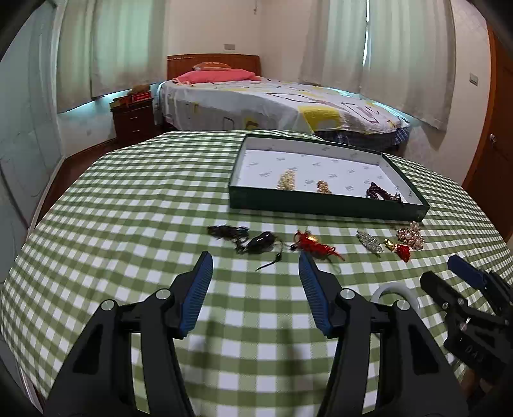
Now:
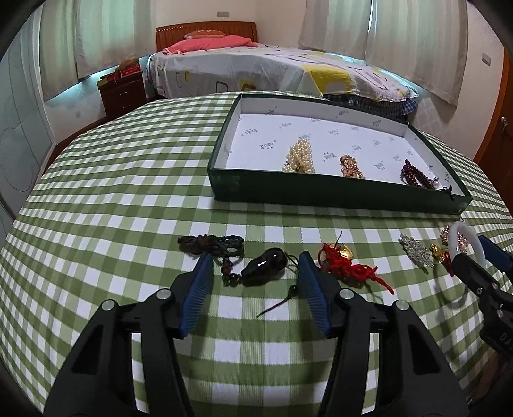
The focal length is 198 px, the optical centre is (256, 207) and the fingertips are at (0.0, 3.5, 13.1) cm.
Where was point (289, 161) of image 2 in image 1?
[279, 184]
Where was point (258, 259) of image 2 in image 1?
[257, 237]
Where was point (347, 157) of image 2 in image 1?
[322, 182]
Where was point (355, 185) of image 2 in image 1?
[326, 198]
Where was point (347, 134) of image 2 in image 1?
[327, 165]
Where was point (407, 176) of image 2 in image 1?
[370, 194]
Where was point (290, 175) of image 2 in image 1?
[279, 191]
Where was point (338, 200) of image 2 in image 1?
[313, 207]
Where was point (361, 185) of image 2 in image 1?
[330, 198]
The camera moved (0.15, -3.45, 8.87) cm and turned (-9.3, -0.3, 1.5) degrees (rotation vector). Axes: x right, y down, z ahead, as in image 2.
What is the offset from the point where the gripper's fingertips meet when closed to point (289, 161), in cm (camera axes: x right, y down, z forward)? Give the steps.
Match in image 1: (279, 184)
Lens distortion: too large to triangulate
Depth by eye ≈ 19.3 cm
Right of the camera = (x - centre x) × depth / focal length = (289 - 256) × 19.3 / 198 = 3.2 cm
Down from the camera = (y - centre y) × depth / focal length = (161 - 207) × 19.3 / 198 = -4.5 cm
Offset = (right, down, depth) - fingertips = (3.2, -4.5, 19.3) - (0.0, 3.5, 13.1) = (3.2, -8.0, 6.2) cm
Would closing now pinch that exact spot? no
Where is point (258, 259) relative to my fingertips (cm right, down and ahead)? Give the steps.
Match in image 1: (257, 237)
Lens distortion: small
Without the rotation = (257, 237) rotated by (9.3, 0.3, -1.5) degrees = (258, 205)
Shift in y = 205 - 259 = -54 px
Pixels from centre = 205 - 207 = -2 px
Depth = (focal length × move down - pixels from centre × move ahead) / shift = (198 × (-3.45) - (-2) × 8.87) / (-54) = (-683.1 - (-17.74)) / (-54) = -665.36 / (-54) = 12.3 cm
Right of the camera = (x - centre x) × depth / focal length = (258 - 256) × 12.3 / 198 = 0.1 cm
Down from the camera = (y - centre y) × depth / focal length = (259 - 207) × 12.3 / 198 = 3.2 cm
Offset = (right, down, depth) - fingertips = (0.1, 3.2, 12.3) - (0.0, 3.5, 13.1) = (0.1, -0.3, -0.8) cm
Would closing now pinch that exact spot? yes
